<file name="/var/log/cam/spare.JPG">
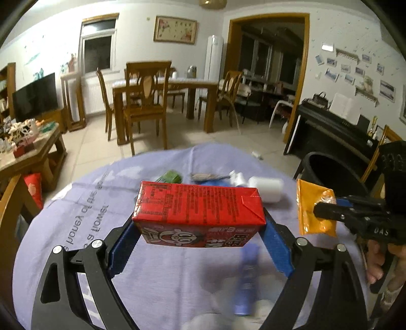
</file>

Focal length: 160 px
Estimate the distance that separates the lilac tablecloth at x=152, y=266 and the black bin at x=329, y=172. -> 62.4 cm
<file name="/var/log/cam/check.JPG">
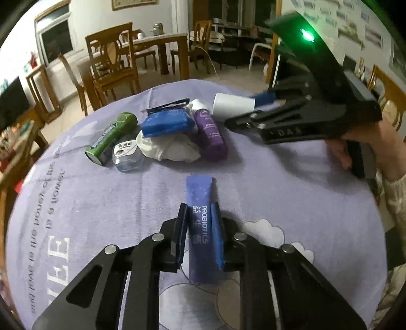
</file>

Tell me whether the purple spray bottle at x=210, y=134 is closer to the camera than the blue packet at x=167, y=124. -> nope
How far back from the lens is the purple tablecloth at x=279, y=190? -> 14.9 cm
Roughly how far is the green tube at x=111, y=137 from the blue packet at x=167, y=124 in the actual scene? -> 8.2 cm
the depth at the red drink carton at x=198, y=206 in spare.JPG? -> 10.3 cm
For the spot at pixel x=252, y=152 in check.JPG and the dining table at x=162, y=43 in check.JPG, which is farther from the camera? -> the dining table at x=162, y=43 in check.JPG
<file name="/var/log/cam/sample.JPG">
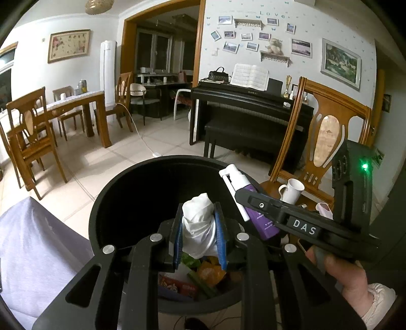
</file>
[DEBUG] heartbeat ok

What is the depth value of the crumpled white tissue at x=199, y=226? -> 11.1 cm
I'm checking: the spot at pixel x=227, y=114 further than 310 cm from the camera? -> nope
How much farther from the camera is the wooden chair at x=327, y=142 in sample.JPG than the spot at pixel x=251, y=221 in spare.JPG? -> 44.7 cm
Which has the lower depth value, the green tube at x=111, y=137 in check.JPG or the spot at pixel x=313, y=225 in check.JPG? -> the spot at pixel x=313, y=225 in check.JPG
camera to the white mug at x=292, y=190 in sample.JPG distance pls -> 52.9 cm
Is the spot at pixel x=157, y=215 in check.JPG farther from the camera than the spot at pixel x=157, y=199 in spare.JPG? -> yep
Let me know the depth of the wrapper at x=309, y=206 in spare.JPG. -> 15.8 cm
